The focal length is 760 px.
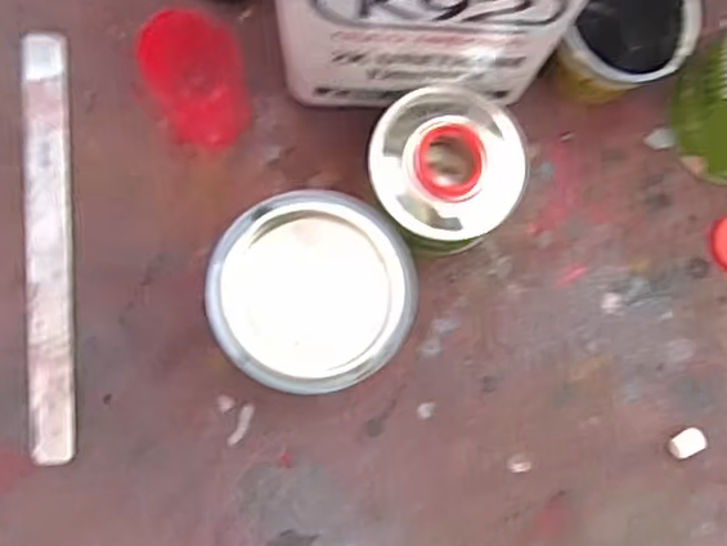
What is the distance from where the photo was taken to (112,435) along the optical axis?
540 millimetres

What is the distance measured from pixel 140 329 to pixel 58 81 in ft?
0.57

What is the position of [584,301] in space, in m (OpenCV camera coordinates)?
(0.169, 0.022, 0.562)

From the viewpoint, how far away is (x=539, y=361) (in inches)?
21.86

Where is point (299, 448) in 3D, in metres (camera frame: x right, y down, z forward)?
(-0.045, 0.127, 0.540)

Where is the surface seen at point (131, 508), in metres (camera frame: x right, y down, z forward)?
(-0.160, 0.165, 0.534)

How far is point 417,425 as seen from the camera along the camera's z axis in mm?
542

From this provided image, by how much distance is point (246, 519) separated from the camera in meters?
0.54

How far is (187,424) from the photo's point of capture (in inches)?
21.39

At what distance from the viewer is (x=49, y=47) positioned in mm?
568

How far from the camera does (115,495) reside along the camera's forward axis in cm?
53.3

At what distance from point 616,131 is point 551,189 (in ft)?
0.24

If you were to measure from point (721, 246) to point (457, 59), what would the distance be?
0.852 ft

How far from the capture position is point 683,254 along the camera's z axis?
0.57m

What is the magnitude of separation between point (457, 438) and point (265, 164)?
239mm

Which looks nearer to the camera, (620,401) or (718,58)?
(718,58)

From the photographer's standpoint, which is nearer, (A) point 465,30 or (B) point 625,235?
(A) point 465,30

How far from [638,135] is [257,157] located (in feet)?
0.95

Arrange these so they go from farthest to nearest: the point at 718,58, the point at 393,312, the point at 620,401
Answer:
the point at 620,401, the point at 718,58, the point at 393,312

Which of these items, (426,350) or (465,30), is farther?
(426,350)

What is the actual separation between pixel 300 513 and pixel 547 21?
35.8 cm

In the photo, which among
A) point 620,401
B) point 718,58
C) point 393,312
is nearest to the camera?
point 393,312

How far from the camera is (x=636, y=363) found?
559mm
